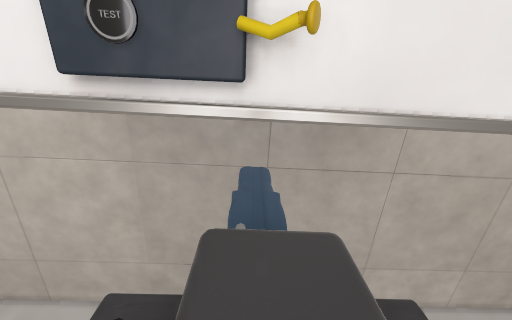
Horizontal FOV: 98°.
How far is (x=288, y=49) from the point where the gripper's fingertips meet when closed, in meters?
0.12

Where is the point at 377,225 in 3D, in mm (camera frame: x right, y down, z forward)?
(632, 341, 1163)

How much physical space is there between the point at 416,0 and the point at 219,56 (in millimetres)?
175

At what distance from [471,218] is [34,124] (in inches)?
82.85

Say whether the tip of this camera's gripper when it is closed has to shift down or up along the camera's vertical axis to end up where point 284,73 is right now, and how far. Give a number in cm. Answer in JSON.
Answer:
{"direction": "up", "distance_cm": 9.4}

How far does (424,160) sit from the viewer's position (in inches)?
40.72

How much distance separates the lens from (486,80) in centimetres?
21.6

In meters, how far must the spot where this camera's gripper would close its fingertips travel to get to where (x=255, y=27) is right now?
0.11

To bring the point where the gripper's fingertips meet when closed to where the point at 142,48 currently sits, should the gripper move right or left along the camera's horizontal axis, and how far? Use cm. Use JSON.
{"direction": "left", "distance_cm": 9.2}

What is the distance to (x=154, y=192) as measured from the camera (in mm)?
1062

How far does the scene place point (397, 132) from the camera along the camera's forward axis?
0.98 m

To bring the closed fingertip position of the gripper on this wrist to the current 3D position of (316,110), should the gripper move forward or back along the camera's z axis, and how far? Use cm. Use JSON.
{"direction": "forward", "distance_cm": 5.1}

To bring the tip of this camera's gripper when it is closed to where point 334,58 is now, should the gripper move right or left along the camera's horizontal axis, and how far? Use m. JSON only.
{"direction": "right", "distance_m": 0.074}

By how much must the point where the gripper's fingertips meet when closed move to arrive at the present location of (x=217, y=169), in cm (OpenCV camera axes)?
(-17.5, 3.1, 85.8)

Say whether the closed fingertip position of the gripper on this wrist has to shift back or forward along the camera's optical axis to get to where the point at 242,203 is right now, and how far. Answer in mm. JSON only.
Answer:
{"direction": "back", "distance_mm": 52}

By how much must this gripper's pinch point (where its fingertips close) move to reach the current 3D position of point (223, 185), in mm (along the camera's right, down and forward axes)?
(-152, 108, 889)

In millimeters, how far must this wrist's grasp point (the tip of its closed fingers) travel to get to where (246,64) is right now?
108

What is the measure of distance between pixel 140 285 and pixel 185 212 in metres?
0.58

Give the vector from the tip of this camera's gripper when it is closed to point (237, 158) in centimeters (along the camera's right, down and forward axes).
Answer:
(-8.2, -1.9, 84.1)

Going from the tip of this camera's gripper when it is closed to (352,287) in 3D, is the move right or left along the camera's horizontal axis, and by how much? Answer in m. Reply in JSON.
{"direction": "right", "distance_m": 0.017}
